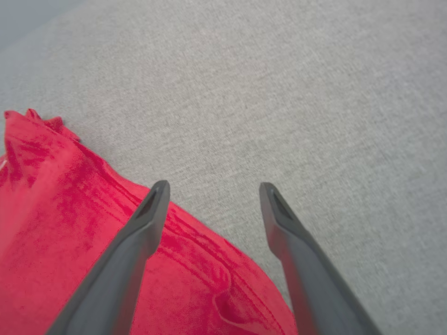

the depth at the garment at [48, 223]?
Approximately 5.9 in
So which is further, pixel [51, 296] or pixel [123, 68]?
Pixel [123, 68]
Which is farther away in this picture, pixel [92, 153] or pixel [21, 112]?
Pixel [21, 112]
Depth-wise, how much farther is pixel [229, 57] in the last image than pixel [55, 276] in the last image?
Approximately 1.8 in
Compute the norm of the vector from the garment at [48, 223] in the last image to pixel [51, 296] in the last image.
Approximately 1.9 in
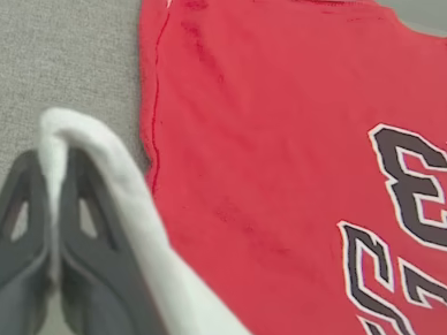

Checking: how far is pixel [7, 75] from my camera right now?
Approximately 10.2 in
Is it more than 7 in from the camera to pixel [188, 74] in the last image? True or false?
True
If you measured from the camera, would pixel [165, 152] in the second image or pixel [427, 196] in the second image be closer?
Pixel [165, 152] in the second image
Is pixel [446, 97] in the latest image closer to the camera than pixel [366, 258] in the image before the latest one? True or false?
False
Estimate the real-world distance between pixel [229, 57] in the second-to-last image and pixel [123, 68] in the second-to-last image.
Approximately 3.9 in
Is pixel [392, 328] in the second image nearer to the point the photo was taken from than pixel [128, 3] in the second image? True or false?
True
